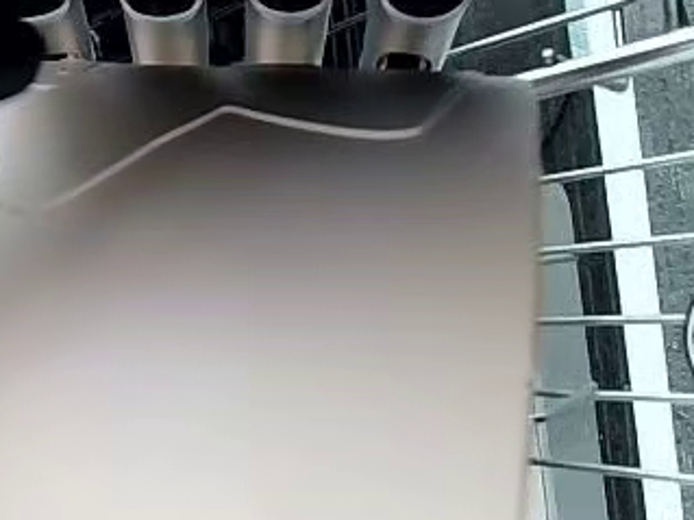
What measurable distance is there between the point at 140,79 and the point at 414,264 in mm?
55

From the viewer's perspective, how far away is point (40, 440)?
91mm

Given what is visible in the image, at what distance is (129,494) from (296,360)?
3.0 cm

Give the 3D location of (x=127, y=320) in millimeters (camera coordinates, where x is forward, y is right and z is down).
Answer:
(93, -31, 9)

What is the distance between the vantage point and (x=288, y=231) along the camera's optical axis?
0.325 feet

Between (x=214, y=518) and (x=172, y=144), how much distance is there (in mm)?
55

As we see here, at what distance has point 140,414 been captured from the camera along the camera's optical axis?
0.092 meters

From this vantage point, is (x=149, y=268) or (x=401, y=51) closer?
(x=149, y=268)

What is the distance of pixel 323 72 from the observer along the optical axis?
12.0cm

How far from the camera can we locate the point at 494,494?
0.326 feet

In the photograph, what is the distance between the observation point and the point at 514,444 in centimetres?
9.8

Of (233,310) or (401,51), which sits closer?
(233,310)

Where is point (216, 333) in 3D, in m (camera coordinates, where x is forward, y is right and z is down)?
(0.095, -0.018, 0.011)

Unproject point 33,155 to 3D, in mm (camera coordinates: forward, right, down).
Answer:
(100, -49, -16)

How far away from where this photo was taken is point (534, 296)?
98mm

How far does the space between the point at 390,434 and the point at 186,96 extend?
0.198 feet

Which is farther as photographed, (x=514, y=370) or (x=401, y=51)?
(x=401, y=51)

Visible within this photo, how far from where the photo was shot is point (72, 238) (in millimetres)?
95

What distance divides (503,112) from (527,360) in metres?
0.038

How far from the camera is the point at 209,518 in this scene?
0.313ft

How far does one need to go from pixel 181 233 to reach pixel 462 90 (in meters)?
0.051
